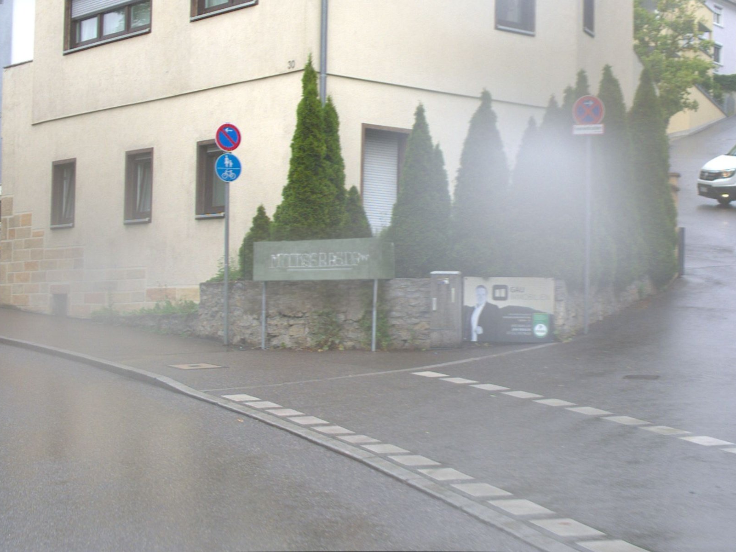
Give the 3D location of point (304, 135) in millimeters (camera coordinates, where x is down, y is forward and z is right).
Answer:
(-2093, 23620, -947)

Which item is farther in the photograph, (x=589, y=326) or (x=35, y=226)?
(x=35, y=226)

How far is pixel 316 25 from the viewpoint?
23453mm

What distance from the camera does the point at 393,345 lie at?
20.9m

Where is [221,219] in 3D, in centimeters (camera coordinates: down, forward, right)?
(-90, 2524, -235)

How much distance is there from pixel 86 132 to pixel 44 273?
2944 millimetres

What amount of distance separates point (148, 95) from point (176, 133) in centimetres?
122

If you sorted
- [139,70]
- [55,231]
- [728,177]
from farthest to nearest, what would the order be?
[728,177]
[55,231]
[139,70]

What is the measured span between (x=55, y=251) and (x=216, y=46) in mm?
6216

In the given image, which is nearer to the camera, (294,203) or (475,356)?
(475,356)

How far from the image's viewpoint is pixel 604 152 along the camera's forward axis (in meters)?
21.1

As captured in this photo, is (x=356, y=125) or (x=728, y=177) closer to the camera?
(x=356, y=125)

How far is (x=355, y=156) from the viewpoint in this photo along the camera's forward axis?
78.2 feet

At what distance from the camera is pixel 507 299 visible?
20509 mm

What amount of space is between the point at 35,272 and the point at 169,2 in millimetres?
6516

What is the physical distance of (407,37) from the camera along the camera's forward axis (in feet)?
80.3

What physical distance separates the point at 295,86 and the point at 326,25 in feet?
3.38

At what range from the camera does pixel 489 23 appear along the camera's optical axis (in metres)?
25.6

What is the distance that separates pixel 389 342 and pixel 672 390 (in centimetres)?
589

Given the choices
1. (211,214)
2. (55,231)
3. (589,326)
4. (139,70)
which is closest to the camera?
(589,326)

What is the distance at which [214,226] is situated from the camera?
25.3 m

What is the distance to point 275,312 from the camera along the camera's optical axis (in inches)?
873

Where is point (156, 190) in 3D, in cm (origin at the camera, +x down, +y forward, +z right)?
(-148, 2737, -368)
